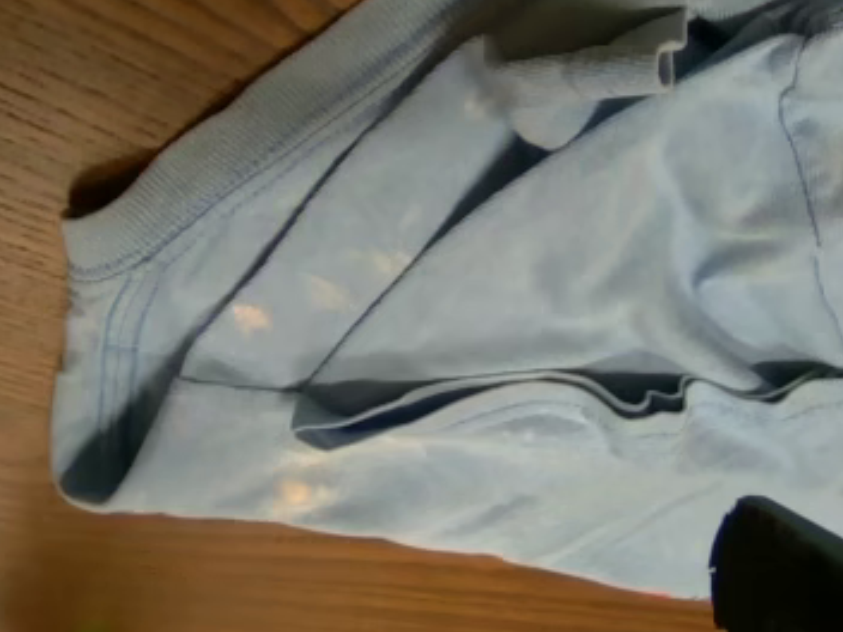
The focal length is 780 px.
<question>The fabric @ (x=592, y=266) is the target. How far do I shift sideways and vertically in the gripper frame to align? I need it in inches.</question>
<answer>2.6 in right, 1.0 in down.</answer>
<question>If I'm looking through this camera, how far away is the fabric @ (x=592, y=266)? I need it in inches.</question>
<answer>8.3 in.</answer>
